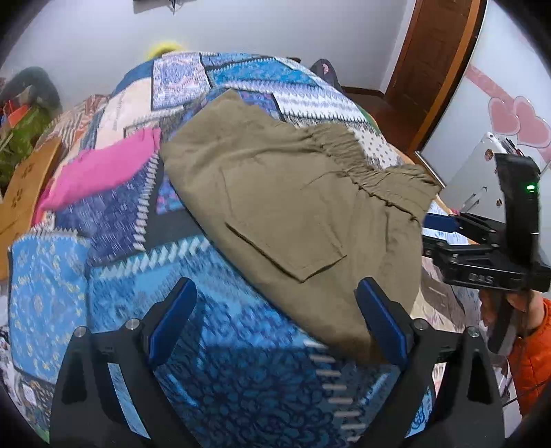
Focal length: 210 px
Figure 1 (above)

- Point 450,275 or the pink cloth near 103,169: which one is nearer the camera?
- Point 450,275
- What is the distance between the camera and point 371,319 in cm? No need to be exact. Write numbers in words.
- Nine centimetres
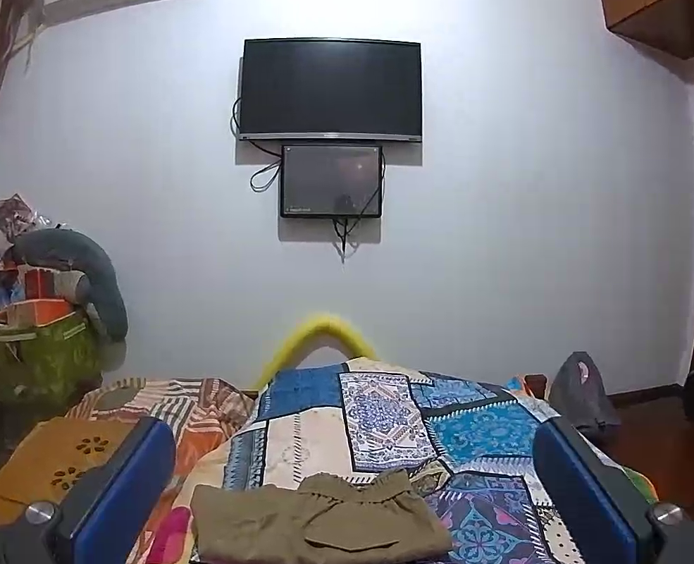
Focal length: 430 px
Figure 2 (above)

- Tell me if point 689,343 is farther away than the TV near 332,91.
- Yes
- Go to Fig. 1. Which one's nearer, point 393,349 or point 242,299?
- Point 393,349
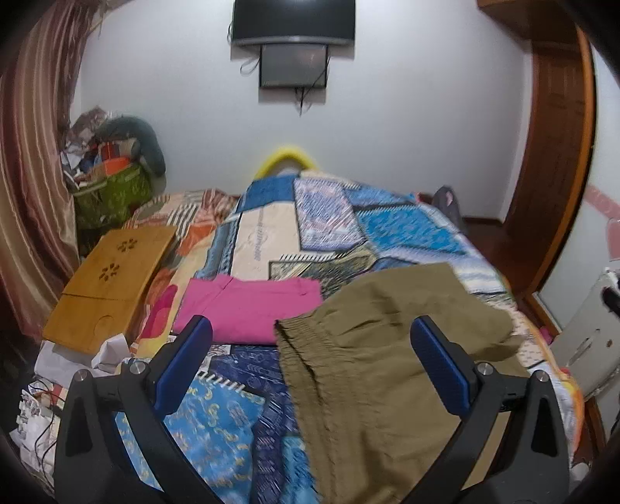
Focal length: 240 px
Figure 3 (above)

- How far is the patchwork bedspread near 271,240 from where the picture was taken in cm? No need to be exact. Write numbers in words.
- Sixty centimetres
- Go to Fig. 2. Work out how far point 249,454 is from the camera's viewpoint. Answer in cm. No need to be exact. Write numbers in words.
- Eighty centimetres
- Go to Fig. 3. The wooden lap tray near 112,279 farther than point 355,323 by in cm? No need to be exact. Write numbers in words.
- Sixteen centimetres
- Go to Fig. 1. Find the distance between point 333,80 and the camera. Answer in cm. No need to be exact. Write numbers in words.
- One hundred thirty-five centimetres
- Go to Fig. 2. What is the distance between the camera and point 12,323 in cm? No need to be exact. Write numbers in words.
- One hundred twenty-six centimetres
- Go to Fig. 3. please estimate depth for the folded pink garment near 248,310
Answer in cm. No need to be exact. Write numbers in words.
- Thirty-eight centimetres
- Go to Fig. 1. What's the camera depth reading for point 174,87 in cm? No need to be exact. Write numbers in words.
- Forty-five centimetres
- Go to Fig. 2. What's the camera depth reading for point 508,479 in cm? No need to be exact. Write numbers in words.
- Sixty-one centimetres
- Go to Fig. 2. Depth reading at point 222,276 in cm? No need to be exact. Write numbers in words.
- One hundred seventy-six centimetres
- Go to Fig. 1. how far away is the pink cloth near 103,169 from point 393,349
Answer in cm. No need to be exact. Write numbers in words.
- Forty-two centimetres
